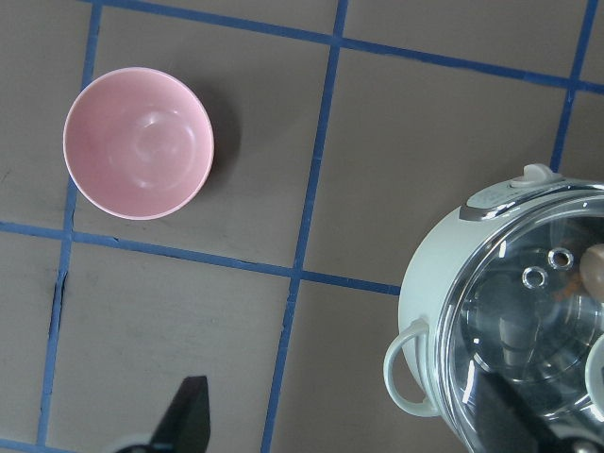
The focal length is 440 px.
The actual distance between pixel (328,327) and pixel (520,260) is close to 0.199 m.
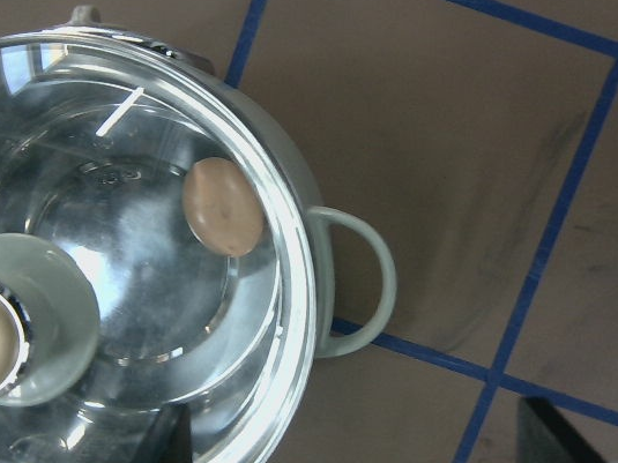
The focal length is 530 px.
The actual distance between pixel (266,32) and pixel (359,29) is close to 0.064 m.
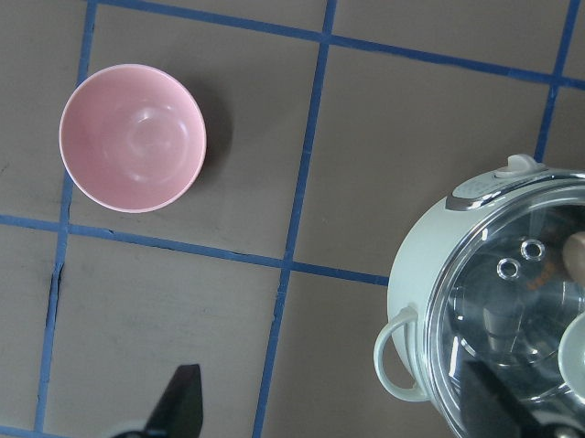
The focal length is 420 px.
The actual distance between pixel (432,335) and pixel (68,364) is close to 0.387 m.
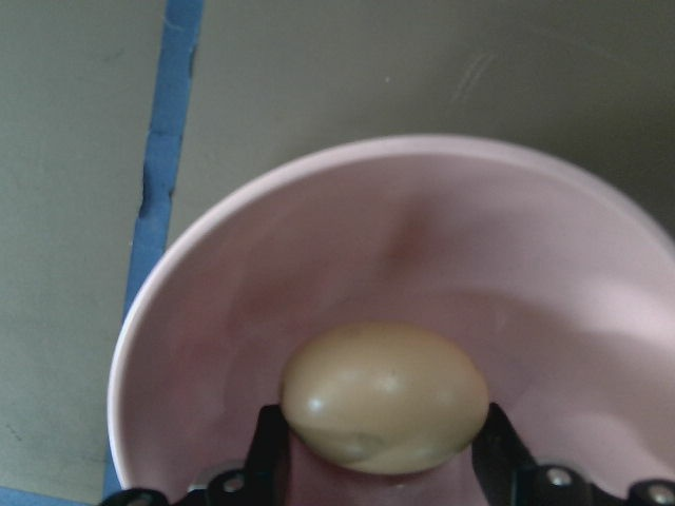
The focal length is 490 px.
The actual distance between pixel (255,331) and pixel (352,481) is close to 0.057 m.
